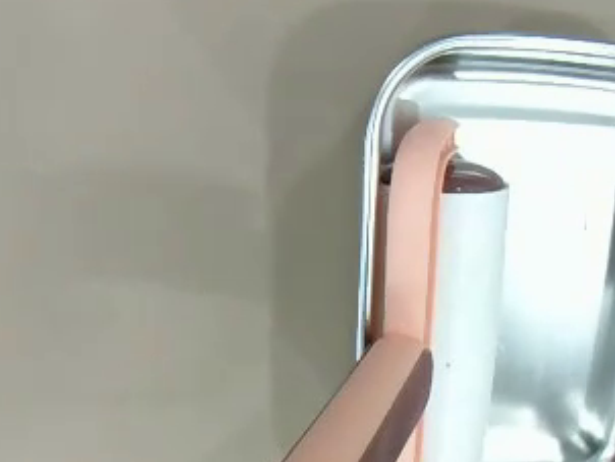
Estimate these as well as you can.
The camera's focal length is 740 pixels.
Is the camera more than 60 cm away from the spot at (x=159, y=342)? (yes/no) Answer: No
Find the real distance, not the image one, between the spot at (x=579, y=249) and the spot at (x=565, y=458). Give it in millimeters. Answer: Best guess: 90 mm.
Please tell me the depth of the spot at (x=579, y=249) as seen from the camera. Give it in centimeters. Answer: Estimated at 26.6 cm.
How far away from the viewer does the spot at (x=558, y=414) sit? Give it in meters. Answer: I'd estimate 0.282 m.
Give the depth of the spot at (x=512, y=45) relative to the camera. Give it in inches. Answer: About 7.6 in.
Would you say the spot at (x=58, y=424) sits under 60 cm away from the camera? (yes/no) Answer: Yes
